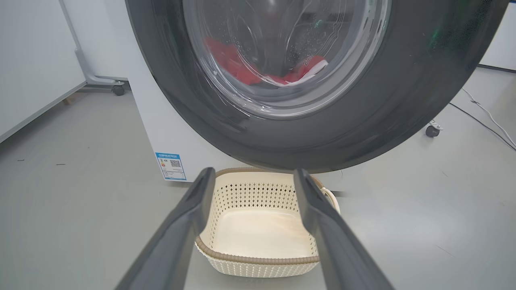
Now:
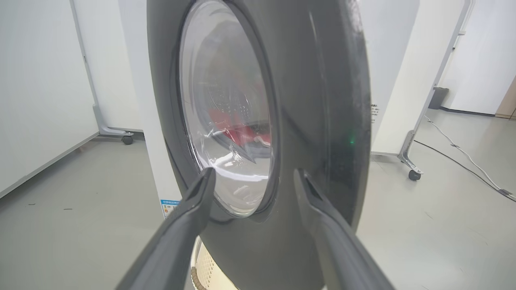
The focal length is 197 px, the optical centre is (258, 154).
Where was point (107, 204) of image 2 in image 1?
[100, 159]
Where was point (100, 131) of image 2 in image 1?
[87, 80]
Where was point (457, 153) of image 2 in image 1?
[477, 109]
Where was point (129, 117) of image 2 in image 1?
[116, 63]
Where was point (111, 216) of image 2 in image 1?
[105, 171]
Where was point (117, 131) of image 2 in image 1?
[105, 81]
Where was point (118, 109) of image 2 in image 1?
[103, 54]
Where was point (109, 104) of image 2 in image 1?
[92, 48]
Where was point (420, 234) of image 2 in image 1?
[434, 193]
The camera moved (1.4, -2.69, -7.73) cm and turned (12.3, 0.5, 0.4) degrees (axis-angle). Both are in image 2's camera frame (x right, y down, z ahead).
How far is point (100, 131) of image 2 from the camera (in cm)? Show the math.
Same point in image 1: (87, 80)
Lens distortion: too large to triangulate
Estimated depth ~ 114.3 cm
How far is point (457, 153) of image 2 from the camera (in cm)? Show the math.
Same point in image 1: (477, 109)
Lens distortion: too large to triangulate
Estimated depth ~ 135.8 cm
